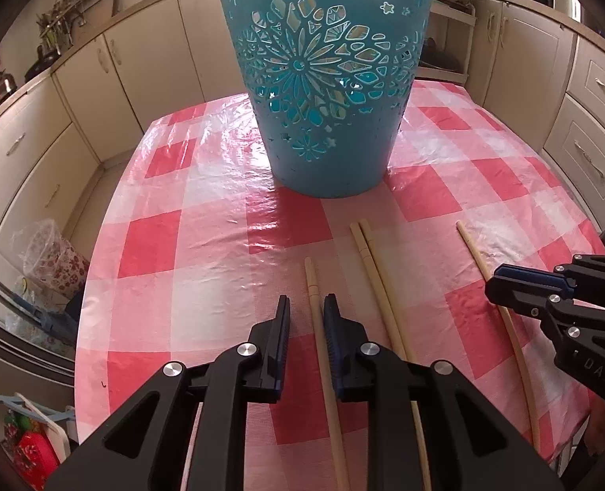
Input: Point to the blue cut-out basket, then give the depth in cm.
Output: (326, 103), 10.9 cm
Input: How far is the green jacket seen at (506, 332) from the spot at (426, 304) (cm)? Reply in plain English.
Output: No green jacket in view, so I can't say.
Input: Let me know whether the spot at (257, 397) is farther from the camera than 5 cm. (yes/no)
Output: yes
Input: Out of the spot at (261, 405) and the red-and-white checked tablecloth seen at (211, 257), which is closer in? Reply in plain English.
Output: Closer: the spot at (261, 405)
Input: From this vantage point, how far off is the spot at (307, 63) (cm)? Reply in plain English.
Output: 9.0 cm, roughly.
